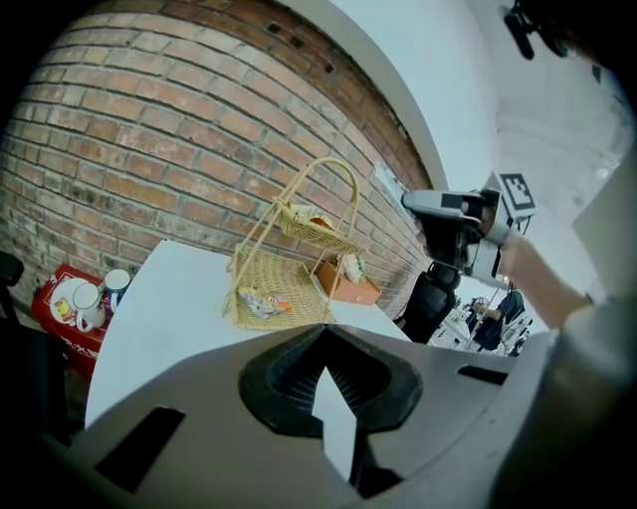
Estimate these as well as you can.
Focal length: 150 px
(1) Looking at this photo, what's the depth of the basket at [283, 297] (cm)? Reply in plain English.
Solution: The basket at [283, 297] is at a depth of 27.6 centimetres.
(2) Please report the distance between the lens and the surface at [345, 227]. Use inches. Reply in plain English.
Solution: The distance between the lens and the surface at [345, 227] is 22.5 inches.
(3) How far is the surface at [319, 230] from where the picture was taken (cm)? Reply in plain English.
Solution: Measured from the camera, the surface at [319, 230] is 20.4 centimetres away.
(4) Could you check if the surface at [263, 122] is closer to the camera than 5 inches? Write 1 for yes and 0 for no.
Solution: 0
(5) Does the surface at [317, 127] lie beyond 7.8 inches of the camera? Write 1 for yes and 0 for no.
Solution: 1
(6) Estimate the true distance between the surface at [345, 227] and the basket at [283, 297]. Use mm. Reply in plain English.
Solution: distance from the surface at [345, 227] to the basket at [283, 297] is roughly 389 millimetres
